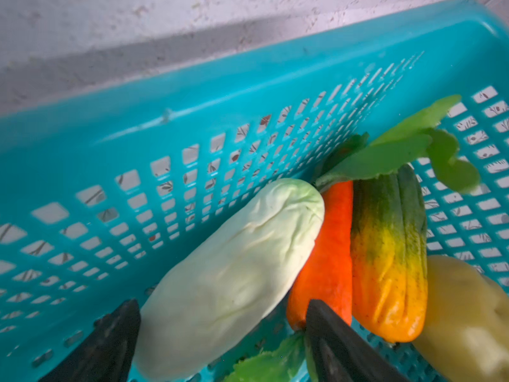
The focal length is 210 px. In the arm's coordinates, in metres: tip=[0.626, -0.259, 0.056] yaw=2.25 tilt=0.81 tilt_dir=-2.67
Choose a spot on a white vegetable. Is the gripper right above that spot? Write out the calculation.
White vegetable: at (233, 257)
Where the gripper would land: (218, 309)
Gap right in the picture ~ 0.008 m
Gap up in the picture ~ 0.022 m
Picture right, in the arm's axes = (cos(yaw), sin(yaw)) = (cos(2.25), sin(2.25)) = (-0.628, 0.778)
Picture up, in the arm's axes = (-sin(yaw), cos(yaw)) = (-0.778, -0.628)
Move = gap right * picture right + gap up * picture up = 0.008 * (-0.628, 0.778) + 0.022 * (-0.778, -0.628) = (-0.022, -0.008) m
Goal = tip + move = (0.626, -0.259) + (-0.022, -0.008) = (0.604, -0.267) m
Distance to move = sqrt((-0.022)**2 + (-0.008)**2) = 0.023 m
Lined up (within 0.02 m)? 0.023 >= 0.02, so no
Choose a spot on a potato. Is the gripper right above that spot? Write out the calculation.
Potato: at (471, 317)
Where the gripper would land: (218, 309)
Gap right in the picture ~ 0.160 m
Gap up in the picture ~ -0.011 m
Picture right, in the arm's axes = (cos(yaw), sin(yaw)) = (cos(2.25), sin(2.25)) = (-0.628, 0.778)
Picture up, in the arm's axes = (-sin(yaw), cos(yaw)) = (-0.778, -0.628)
Move = gap right * picture right + gap up * picture up = 0.160 * (-0.628, 0.778) + (-0.011) * (-0.778, -0.628) = (-0.092, 0.131) m
Goal = tip + move = (0.626, -0.259) + (-0.092, 0.131) = (0.534, -0.128) m
Distance to move = sqrt((-0.092)**2 + 0.131**2) = 0.160 m
Lined up (within 0.02 m)? 0.160 >= 0.02, so no
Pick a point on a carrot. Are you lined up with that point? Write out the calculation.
Carrot: at (330, 251)
Where the gripper would land: (218, 309)
Gap right in the picture ~ 0.075 m
Gap up in the picture ~ 0.026 m
Picture right, in the arm's axes = (cos(yaw), sin(yaw)) = (cos(2.25), sin(2.25)) = (-0.628, 0.778)
Picture up, in the arm's axes = (-sin(yaw), cos(yaw)) = (-0.778, -0.628)
Move = gap right * picture right + gap up * picture up = 0.075 * (-0.628, 0.778) + 0.026 * (-0.778, -0.628) = (-0.067, 0.042) m
Goal = tip + move = (0.626, -0.259) + (-0.067, 0.042) = (0.559, -0.217) m
Distance to move = sqrt((-0.067)**2 + 0.042**2) = 0.079 m
Lined up (within 0.02 m)? 0.079 >= 0.02, so no
